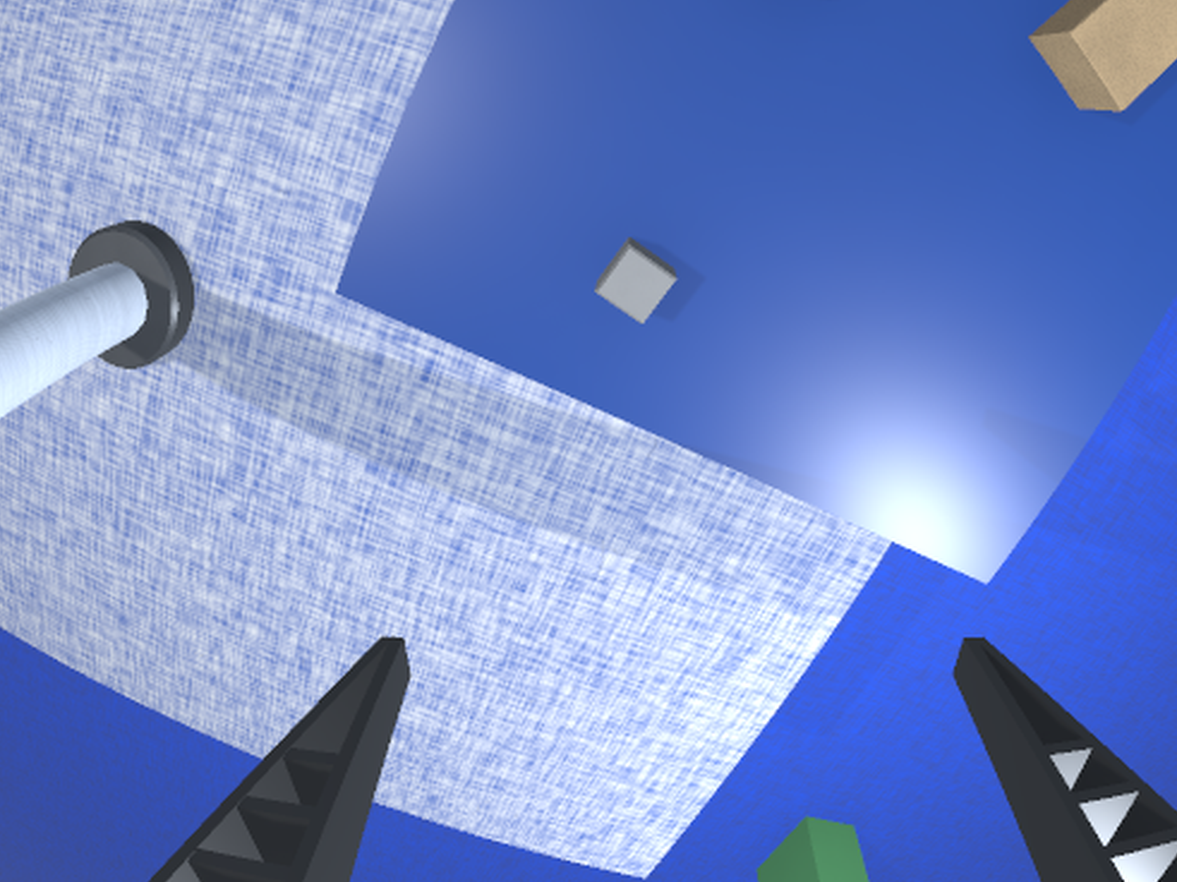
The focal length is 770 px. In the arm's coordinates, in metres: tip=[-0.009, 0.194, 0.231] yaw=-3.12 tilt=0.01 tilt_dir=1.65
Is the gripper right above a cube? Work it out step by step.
Cube: pixel (636, 281)
Spot straight below the gripper: (650, 275)
Offset right in the image ~ -0.007 m
Offset up in the image ~ -0.004 m
Image right, in the arm's axes = (cos(yaw), sin(yaw)) = (cos(-3.12), sin(-3.12)) = (-1.000, -0.022)
Image up, in the arm's axes = (-sin(yaw), cos(yaw)) = (0.022, -1.000)
Move = offset right * image right + offset up * image up = -0.007 * (-1.000, -0.022) + (-0.004) * (0.022, -1.000) = (0.007, 0.004) m
Goal = tip + move = (-0.009, 0.194) + (0.007, 0.004) = (-0.002, 0.198) m
Distance to move = sqrt(0.007**2 + 0.004**2) = 0.008 m
Lined up (within 0.02 m)? 0.008 < 0.02, so yes
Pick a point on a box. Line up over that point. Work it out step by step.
Box: pixel (1135, 17)
Spot straight below the gripper: (650, 275)
Offset right in the image ~ 0.248 m
Offset up in the image ~ 0.162 m
Image right, in the arm's axes = (cos(yaw), sin(yaw)) = (cos(-3.12), sin(-3.12)) = (-1.000, -0.022)
Image up, in the arm's axes = (-sin(yaw), cos(yaw)) = (0.022, -1.000)
Move = offset right * image right + offset up * image up = 0.248 * (-1.000, -0.022) + 0.162 * (0.022, -1.000) = (-0.244, -0.167) m
Goal = tip + move = (-0.009, 0.194) + (-0.244, -0.167) = (-0.253, 0.027) m
Distance to move = sqrt((-0.244)**2 + (-0.167)**2) = 0.296 m
Already lined up (within 0.02 m)? 0.296 >= 0.02, so no
